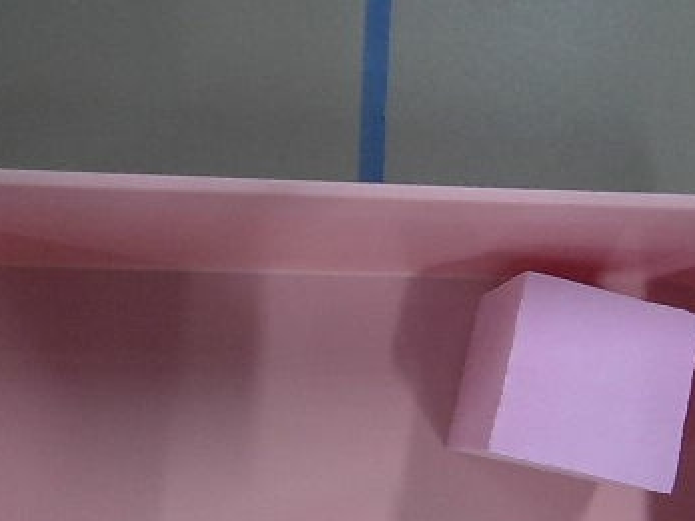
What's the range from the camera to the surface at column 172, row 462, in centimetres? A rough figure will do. Around 34 cm
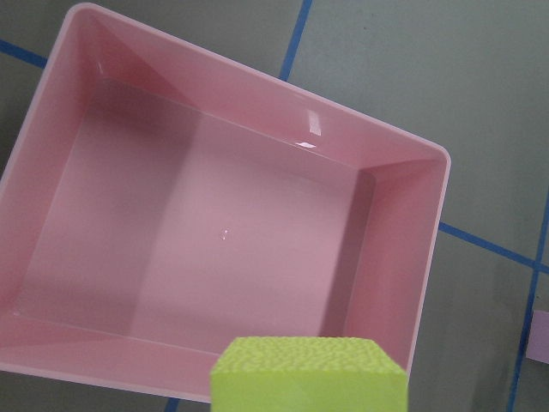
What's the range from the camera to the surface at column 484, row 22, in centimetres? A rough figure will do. Around 52 cm
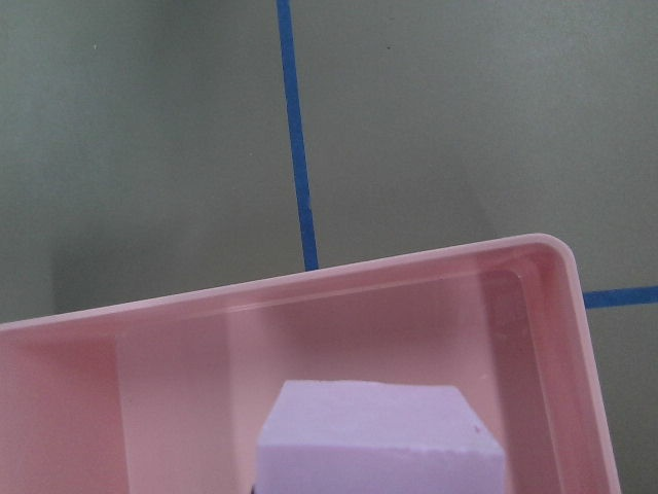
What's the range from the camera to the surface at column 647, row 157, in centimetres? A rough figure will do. Around 29 cm
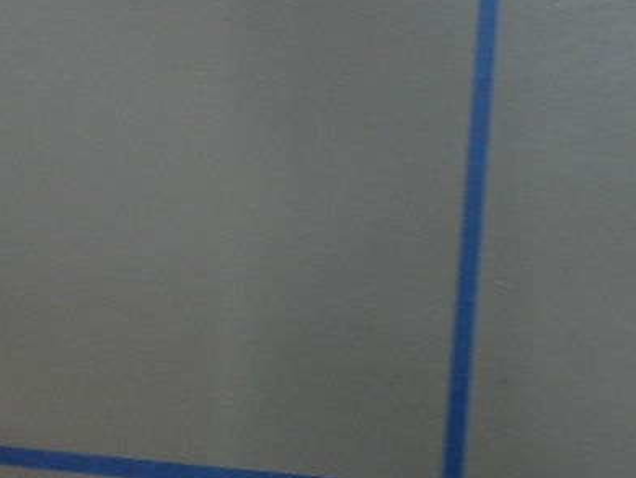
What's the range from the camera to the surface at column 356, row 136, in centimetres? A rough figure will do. Around 38 cm
